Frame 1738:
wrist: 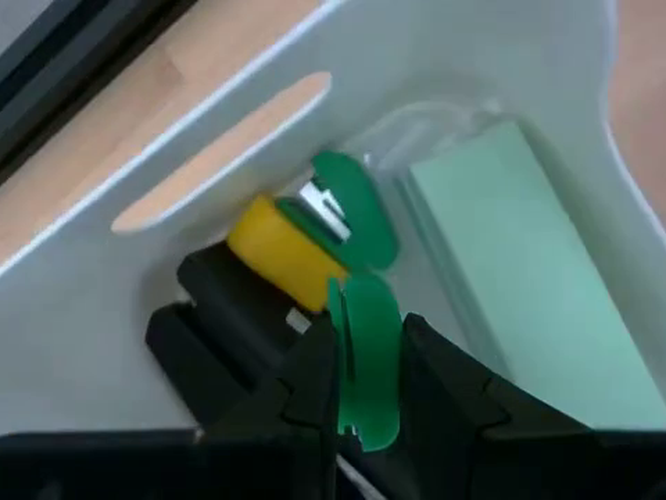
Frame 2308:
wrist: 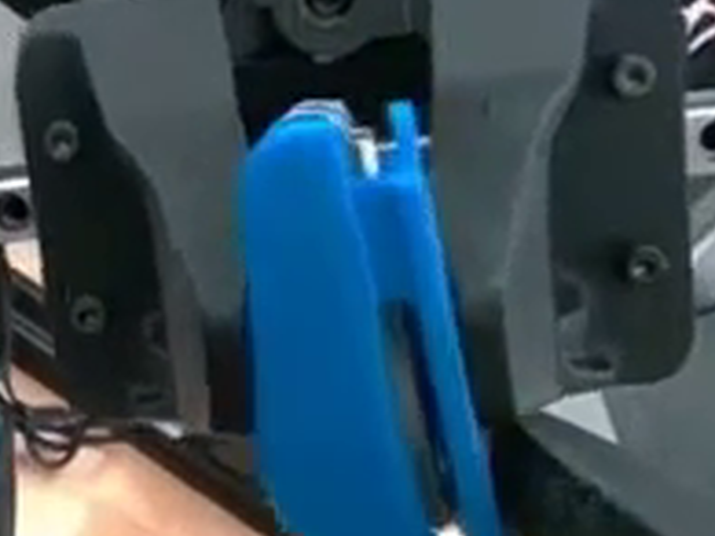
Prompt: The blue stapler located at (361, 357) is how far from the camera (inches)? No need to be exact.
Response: 4 inches

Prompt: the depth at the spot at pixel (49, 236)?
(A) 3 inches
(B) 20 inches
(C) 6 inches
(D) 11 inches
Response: (C)

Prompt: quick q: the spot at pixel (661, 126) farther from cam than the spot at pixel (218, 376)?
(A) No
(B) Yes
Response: (B)

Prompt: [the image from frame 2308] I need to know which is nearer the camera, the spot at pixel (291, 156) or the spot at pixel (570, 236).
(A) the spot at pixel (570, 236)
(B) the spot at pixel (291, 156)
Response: (B)

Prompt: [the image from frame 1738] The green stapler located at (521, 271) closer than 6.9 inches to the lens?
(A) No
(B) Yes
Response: (B)

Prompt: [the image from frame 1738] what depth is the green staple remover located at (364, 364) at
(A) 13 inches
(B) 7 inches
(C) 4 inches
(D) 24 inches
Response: (C)

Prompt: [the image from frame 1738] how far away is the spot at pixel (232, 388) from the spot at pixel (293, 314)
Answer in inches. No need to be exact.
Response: 1 inch

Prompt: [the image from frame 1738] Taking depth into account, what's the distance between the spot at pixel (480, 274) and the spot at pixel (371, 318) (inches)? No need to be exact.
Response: 1 inch

